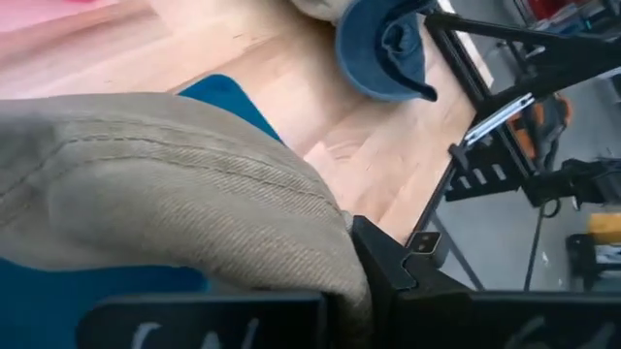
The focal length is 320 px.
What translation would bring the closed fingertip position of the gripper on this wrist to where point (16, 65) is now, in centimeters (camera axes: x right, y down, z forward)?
(-24.1, -10.6, 13.3)

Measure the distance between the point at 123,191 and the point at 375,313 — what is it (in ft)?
0.21

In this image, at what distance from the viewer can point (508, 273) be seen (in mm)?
2531

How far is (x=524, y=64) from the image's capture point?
3763 millimetres

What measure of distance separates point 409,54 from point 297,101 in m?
0.23

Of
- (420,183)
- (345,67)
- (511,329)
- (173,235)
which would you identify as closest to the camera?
(511,329)

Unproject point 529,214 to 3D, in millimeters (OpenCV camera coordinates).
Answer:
(2116, 366, 3043)

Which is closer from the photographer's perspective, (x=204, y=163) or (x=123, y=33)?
(x=204, y=163)

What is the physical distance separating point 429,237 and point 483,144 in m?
0.42

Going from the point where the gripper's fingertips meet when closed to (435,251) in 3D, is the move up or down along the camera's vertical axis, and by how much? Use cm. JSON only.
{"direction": "down", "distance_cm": 7.8}

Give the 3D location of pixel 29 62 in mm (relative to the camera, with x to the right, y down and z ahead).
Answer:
(-226, -92, 248)

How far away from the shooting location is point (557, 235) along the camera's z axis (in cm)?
335.5

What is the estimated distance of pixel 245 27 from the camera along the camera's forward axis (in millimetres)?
383

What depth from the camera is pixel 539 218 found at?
3.16 meters

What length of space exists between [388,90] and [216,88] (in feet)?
0.87

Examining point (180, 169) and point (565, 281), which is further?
point (565, 281)

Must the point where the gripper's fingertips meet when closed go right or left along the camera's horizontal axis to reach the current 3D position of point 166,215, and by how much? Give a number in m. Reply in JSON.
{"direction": "left", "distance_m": 0.042}

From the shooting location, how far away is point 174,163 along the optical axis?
0.251ft

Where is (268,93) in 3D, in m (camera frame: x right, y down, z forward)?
(-0.054, -0.101, 0.379)

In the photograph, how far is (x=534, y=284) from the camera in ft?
9.04

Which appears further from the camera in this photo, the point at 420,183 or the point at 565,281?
the point at 565,281

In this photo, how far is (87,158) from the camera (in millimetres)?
77

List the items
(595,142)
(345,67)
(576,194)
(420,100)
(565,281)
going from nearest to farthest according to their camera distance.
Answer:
(345,67)
(420,100)
(576,194)
(565,281)
(595,142)

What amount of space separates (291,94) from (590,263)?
4.58m

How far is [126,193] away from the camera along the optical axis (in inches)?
2.84

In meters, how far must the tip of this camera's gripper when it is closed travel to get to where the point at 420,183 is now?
0.44

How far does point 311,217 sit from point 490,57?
407.2 centimetres
